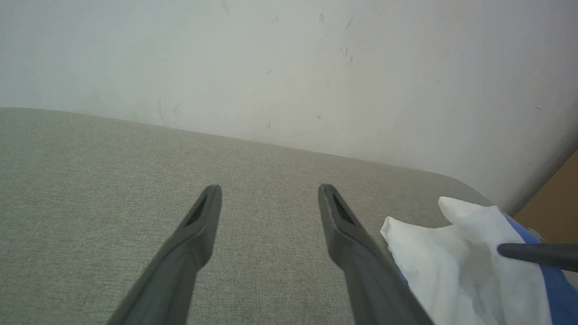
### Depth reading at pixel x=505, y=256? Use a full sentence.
Pixel x=505, y=256 appears at a camera distance of 21.7 centimeters.

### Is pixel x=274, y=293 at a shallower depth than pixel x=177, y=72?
Yes.

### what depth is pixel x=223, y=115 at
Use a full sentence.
Pixel x=223, y=115 appears at a camera distance of 64.7 centimeters.

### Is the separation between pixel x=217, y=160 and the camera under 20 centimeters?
No.

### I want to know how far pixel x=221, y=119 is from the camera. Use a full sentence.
The picture puts pixel x=221, y=119 at a depth of 65.2 centimeters.

